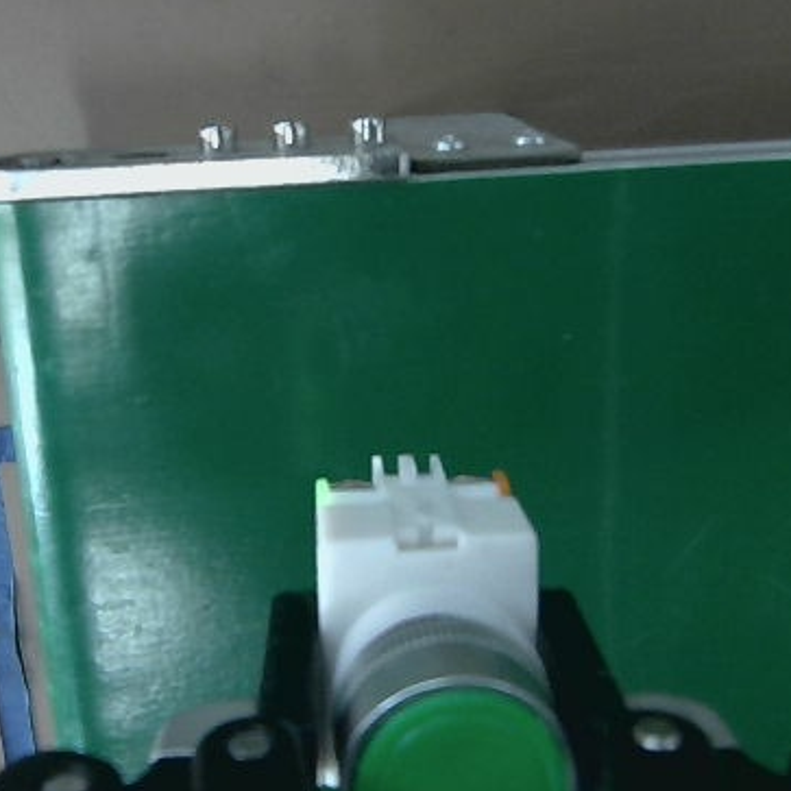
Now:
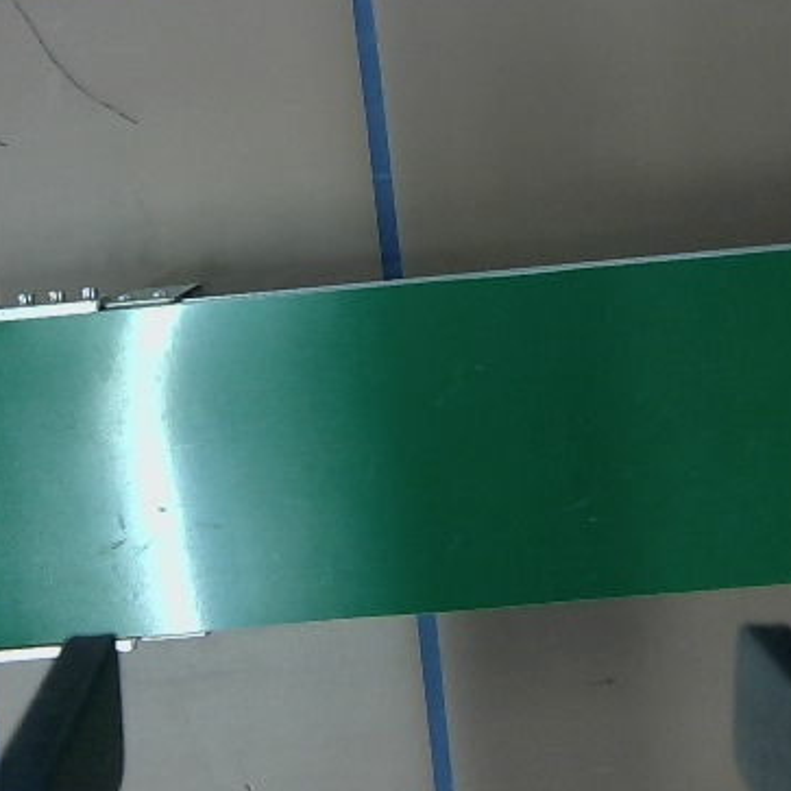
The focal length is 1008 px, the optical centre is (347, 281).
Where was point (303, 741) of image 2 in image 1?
out of view
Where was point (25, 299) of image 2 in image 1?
[215, 140]
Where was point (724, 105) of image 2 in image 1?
out of view
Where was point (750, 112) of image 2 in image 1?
out of view
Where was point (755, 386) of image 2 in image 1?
out of view
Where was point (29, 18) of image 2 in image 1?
out of view
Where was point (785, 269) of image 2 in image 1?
out of view
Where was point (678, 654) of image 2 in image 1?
out of view
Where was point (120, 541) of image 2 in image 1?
hidden
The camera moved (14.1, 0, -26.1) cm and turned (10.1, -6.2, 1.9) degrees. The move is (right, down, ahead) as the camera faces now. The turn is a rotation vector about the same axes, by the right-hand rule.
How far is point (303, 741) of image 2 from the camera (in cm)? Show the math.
Match in image 1: out of view, so can't triangulate
Depth: about 53.2 cm
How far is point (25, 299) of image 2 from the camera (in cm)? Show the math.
Match in image 1: (215, 140)
Lens distortion: small
Without the rotation = (215, 140) rotated by (-10.1, 6.2, -1.9) degrees = (324, 322)
Parallax in x = 324 - 25 = 299 px
Pixels from centre = 324 - 347 = -23 px
Depth = (focal length * move right - pixels from centre * move ahead) / parallax = (1008 * 14.1 - (-23) * (-26.1)) / 299 = (14212.8 - 600.3) / 299 = 13612.5 / 299 = 45.5 cm
